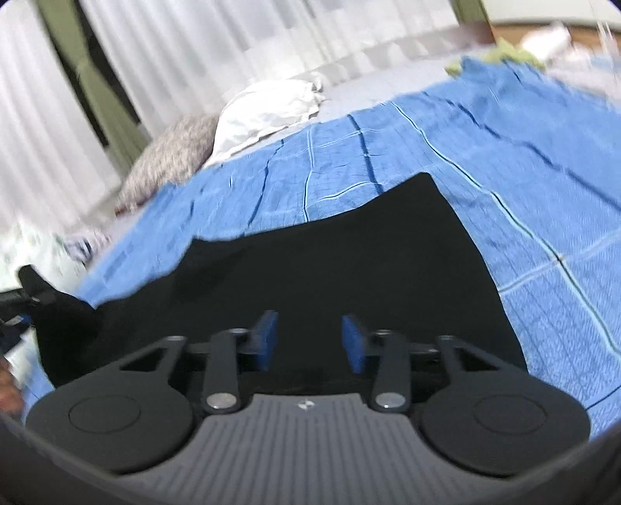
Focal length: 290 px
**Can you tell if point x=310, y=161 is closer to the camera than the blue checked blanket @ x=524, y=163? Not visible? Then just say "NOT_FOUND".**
no

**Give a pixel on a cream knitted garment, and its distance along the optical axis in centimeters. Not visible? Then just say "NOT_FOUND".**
NOT_FOUND

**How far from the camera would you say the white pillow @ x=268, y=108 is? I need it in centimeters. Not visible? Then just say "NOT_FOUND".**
Roughly 98.7 cm.

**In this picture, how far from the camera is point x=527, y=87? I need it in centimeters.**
That's 39.4 cm.

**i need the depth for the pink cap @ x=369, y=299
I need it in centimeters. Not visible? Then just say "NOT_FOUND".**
NOT_FOUND

